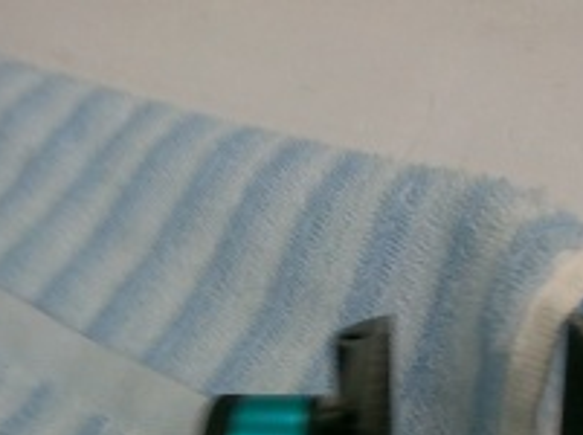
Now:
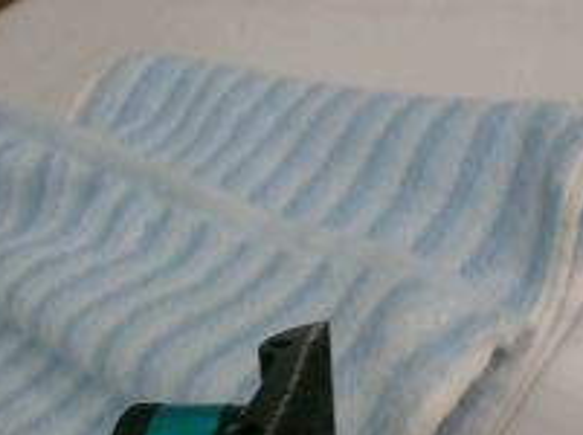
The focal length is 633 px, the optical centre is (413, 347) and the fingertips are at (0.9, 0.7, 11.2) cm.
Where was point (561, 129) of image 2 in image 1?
[505, 236]
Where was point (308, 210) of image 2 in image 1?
[130, 322]
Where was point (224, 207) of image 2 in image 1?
[4, 315]
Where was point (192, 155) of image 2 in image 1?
out of view
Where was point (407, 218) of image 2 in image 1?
[278, 352]
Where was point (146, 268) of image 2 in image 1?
out of view
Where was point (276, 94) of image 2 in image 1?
[87, 115]
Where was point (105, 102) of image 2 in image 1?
out of view
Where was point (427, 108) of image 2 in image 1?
[306, 165]
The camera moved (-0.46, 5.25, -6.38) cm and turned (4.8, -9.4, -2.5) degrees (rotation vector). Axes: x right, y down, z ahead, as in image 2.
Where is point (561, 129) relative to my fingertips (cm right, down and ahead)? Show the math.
Same point in image 1: (505, 236)
Lens distortion: small
Without the rotation = (505, 236) rotated by (-4.8, 9.4, 2.5) degrees = (617, 293)
Shift in y = 293 − 129 = 164 px
Pixels from centre = 293 − 347 = -54 px
Depth = (focal length × move down − pixels from centre × move ahead) ÷ shift = (633 × 5.25 − (-54) × (-6.38)) ÷ 164 = (3323.25 − 344.52) ÷ 164 = 2978.73 ÷ 164 = 18.2 cm
Right of the camera = (x − centre x) × depth ÷ focal length = (561 − 413) × 18.2 ÷ 633 = 4.3 cm
Down from the camera = (y − centre y) × depth ÷ focal length = (129 − 347) × 18.2 ÷ 633 = -6.3 cm
Offset = (right, down, depth) − fingertips = (4.3, -6.3, 18.2) − (0.9, 0.7, 11.2) = (3.4, -7.0, 7.0) cm
Between the fingers? no
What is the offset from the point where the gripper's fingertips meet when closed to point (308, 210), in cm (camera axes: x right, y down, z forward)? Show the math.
Same point in image 1: (130, 322)
Lens distortion: small
Without the rotation = (130, 322) rotated by (-4.8, 9.4, 2.5) degrees = (247, 366)
Shift in y = 366 − 210 = 156 px
Pixels from centre = 366 − 347 = 19 px
Depth = (focal length × move down − pixels from centre × move ahead) ÷ shift = (633 × 5.25 − 19 × (-6.38)) ÷ 156 = (3323.25 − (-121.22)) ÷ 156 = 3444.47 ÷ 156 = 22.1 cm
Right of the camera = (x − centre x) × depth ÷ focal length = (308 − 413) × 22.1 ÷ 633 = -3.7 cm
Down from the camera = (y − centre y) × depth ÷ focal length = (210 − 347) × 22.1 ÷ 633 = -4.8 cm
Offset = (right, down, depth) − fingertips = (-3.7, -4.8, 22.1) − (0.9, 0.7, 11.2) = (-4.6, -5.5, 10.9) cm
Between the fingers? no
